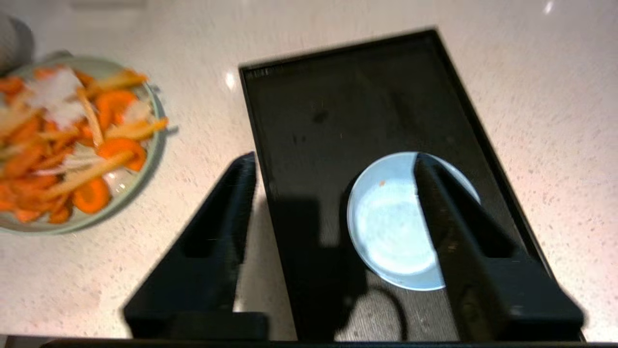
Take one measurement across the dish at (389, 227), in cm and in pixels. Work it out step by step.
Physical span ≈ 11.5 cm
Edges: (376, 160), (402, 287)
Apparent span = √((402 - 376)² + (287 - 160)²) = 130 px
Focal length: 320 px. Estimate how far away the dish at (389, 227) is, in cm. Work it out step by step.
Depth = focal length · physical span / apparent span = 320 · 11.5 / 130 = 28.3 cm
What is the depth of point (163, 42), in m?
0.37
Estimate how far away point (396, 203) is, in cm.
31.5
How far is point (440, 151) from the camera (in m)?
0.34
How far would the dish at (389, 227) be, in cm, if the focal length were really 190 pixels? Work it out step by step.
Depth = focal length · physical span / apparent span = 190 · 11.5 / 130 = 16.8 cm
